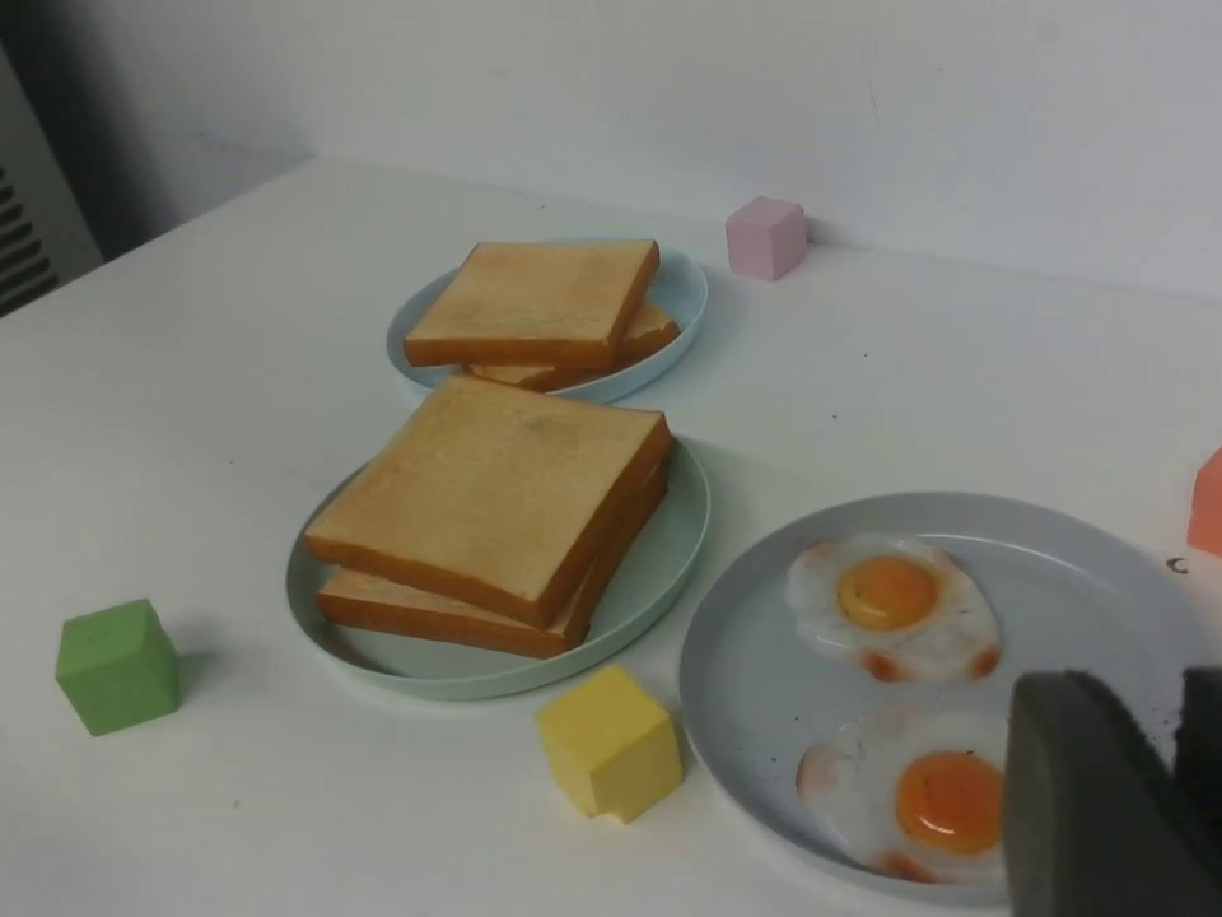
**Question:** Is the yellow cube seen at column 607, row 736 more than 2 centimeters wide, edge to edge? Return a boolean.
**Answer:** True

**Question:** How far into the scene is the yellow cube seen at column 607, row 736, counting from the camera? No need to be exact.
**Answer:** About 0.39 meters

